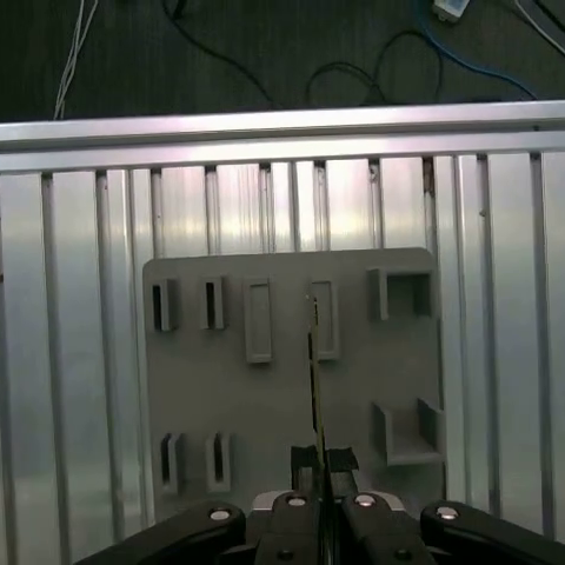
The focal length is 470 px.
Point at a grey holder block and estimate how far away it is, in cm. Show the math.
Pixel: (409, 434)
Edge pixels: (372, 434), (443, 430)
Size in pixels = sqrt((443 - 372)^2 + (434 - 430)^2) = 71 px
Physical size: about 4.9 cm
Distance = focal length * physical size / size in pixels = 470 * 4.9 / 71 = 32.4 cm
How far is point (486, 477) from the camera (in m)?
0.342
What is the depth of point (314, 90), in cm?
117.6
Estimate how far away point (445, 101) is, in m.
1.184
